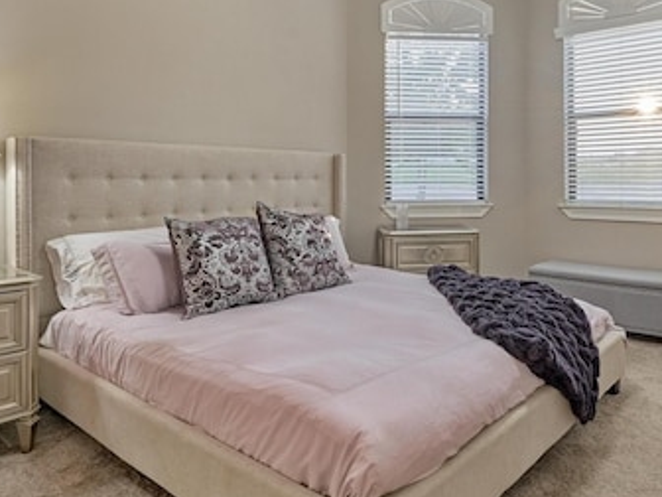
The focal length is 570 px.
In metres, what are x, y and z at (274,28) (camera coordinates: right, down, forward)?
(-0.39, -1.58, 3.94)

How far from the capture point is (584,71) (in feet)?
14.2

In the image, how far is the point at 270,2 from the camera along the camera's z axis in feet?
12.8

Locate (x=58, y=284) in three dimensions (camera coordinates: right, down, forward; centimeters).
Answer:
(-131, 16, 293)

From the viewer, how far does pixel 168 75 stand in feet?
11.2

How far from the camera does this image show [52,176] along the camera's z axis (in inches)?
114

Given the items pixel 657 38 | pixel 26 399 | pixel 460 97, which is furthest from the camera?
pixel 460 97

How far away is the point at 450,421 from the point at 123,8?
281cm

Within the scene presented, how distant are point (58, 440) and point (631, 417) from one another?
8.60 ft

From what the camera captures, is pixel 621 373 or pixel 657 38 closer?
pixel 621 373

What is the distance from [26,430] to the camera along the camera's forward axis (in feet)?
8.51

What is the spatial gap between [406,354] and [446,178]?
298cm

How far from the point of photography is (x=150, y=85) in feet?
11.0

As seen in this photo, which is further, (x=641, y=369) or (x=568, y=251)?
(x=568, y=251)

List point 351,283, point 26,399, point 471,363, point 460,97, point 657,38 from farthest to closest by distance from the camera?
point 460,97, point 657,38, point 351,283, point 26,399, point 471,363

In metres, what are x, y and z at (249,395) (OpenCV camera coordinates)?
(-0.24, 0.43, 1.80)

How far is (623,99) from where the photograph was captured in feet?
13.7

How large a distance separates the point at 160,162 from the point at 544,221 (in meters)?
3.13

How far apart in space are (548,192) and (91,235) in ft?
11.4

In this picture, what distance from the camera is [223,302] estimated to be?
2.70 m

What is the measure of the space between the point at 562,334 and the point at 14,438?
239cm

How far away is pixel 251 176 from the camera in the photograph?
375cm
